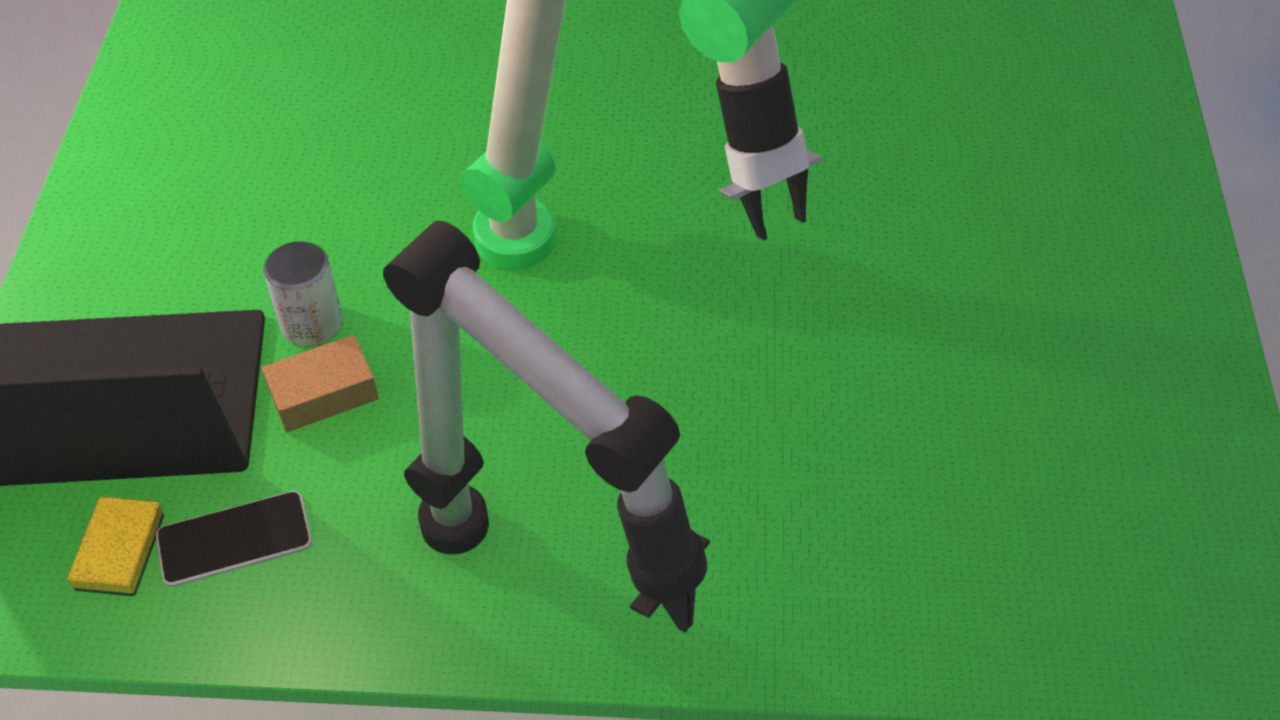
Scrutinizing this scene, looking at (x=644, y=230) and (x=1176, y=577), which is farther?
(x=644, y=230)

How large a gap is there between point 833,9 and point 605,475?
1111 mm

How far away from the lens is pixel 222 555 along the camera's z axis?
1591mm

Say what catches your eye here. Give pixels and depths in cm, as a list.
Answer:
- can (303, 293): 169.8 cm
- laptop (132, 404): 152.2 cm

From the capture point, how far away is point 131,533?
158.8 centimetres

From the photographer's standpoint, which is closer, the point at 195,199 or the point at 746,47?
the point at 746,47

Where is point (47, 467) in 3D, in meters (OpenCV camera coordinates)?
(-0.639, 0.116, 1.625)

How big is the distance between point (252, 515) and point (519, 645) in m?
0.331

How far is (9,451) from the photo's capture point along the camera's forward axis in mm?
1589

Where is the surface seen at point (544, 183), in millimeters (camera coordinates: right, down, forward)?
(-114, -210, 1792)

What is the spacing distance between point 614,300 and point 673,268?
0.289 ft

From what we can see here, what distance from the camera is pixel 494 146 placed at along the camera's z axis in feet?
5.612

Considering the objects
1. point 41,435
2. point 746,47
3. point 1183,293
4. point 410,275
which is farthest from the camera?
point 1183,293

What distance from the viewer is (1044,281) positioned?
6.007 feet

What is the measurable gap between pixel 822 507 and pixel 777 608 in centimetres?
13.5

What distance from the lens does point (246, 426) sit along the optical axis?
1689 millimetres

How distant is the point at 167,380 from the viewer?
1.487m

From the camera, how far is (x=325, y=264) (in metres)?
1.709
